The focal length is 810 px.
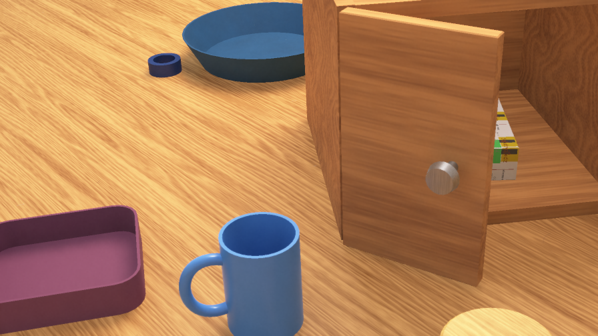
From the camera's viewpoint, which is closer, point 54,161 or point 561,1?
point 561,1

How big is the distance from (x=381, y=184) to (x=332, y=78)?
108mm

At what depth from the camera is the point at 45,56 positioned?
49.15 inches

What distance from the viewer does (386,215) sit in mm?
730

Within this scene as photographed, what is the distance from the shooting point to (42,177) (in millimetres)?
920

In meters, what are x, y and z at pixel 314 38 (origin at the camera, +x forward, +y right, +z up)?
(0.859, 0.016, 0.138)

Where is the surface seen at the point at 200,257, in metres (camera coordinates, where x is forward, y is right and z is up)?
(0.641, -0.078, -0.071)

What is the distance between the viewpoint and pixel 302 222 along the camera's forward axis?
817 mm

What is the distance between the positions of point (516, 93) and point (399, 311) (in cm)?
44.2

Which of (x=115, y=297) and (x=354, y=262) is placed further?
(x=354, y=262)

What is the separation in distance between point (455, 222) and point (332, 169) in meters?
0.161

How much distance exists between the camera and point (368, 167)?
2.347 ft

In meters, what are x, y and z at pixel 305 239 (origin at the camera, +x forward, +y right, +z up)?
(0.790, 0.006, -0.070)

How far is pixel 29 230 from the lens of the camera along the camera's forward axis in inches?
31.11

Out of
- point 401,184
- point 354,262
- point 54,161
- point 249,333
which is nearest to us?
point 249,333

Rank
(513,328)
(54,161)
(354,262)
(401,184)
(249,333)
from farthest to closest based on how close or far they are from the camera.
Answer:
1. (54,161)
2. (354,262)
3. (401,184)
4. (249,333)
5. (513,328)

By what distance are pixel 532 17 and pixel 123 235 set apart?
542 millimetres

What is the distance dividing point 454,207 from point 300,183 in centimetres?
23.9

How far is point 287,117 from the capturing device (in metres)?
1.028

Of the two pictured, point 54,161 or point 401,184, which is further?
point 54,161

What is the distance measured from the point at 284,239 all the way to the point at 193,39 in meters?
0.605

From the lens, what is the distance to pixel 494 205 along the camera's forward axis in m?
0.801

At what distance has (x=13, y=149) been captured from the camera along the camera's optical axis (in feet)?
3.221
